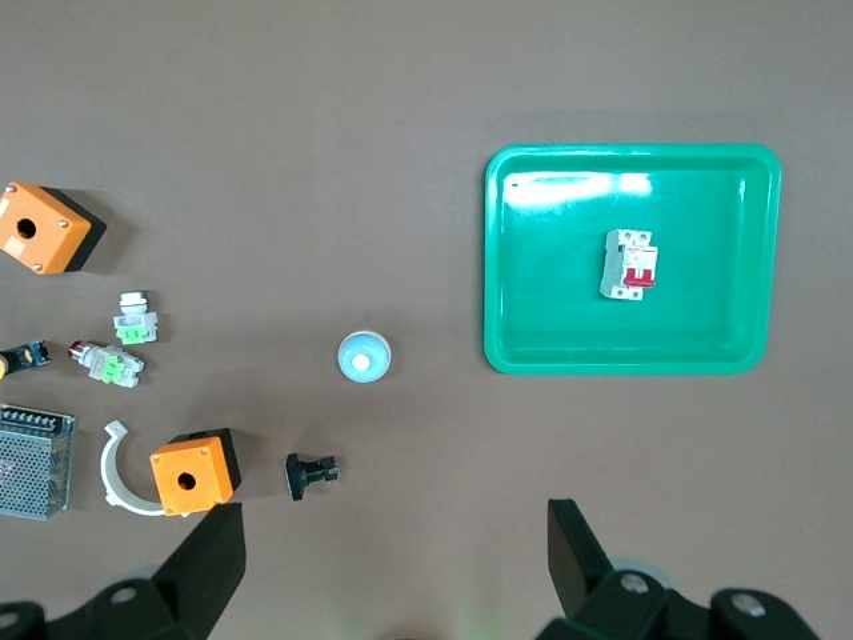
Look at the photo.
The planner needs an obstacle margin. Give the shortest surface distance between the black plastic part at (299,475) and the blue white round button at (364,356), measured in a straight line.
11.2 cm.
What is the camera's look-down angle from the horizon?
82 degrees.
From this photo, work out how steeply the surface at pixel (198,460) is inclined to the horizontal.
4 degrees.
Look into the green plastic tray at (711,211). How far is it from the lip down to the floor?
2.7 cm.
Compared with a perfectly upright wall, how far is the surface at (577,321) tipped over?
90 degrees.
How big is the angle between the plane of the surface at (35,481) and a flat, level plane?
2 degrees.
